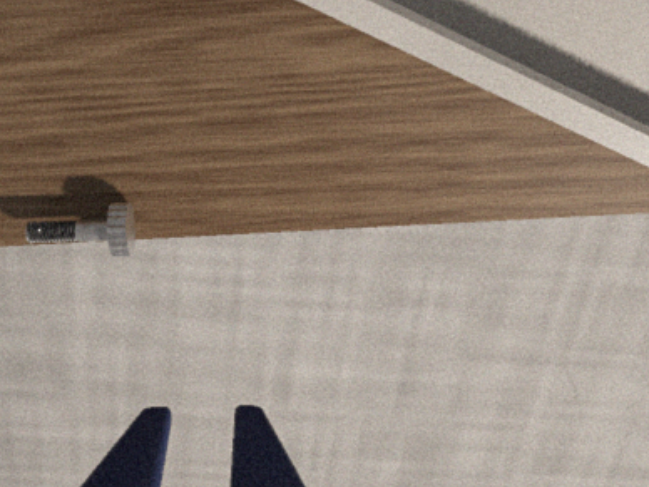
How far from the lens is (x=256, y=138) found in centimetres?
15.6

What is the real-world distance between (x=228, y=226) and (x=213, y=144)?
2.0 cm

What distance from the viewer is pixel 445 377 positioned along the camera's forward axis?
0.623 ft

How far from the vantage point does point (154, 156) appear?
6.11 inches

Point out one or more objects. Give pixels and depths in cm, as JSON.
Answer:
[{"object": "bolt", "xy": [91, 230], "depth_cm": 15.3}]

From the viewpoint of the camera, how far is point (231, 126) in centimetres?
15.4

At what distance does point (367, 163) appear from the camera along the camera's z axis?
0.16 metres

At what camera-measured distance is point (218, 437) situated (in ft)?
0.63

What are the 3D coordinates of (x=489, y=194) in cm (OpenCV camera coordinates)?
(3.7, -1.1, 16.7)

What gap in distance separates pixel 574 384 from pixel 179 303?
0.347 ft

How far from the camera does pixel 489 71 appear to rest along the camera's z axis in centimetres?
12.3

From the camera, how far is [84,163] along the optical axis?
0.15m

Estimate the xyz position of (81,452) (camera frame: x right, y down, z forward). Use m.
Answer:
(-0.066, 0.057, 0.191)
